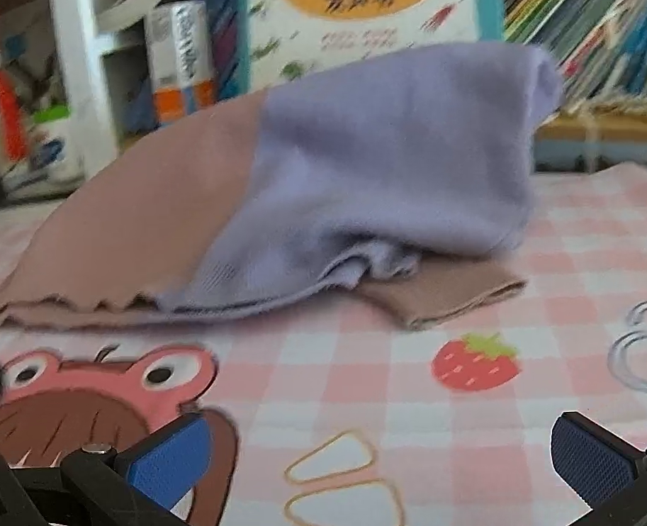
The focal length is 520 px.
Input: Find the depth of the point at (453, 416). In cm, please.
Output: 19.2 cm or so.
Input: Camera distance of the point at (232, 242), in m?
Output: About 0.299 m from the camera.
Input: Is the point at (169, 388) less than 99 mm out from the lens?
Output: No.
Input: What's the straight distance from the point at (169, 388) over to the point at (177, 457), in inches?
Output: About 5.5 in, straight-line.
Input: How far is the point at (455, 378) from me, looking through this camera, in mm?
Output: It's 213 mm away.
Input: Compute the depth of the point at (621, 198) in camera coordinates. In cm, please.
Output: It's about 36.5 cm away.
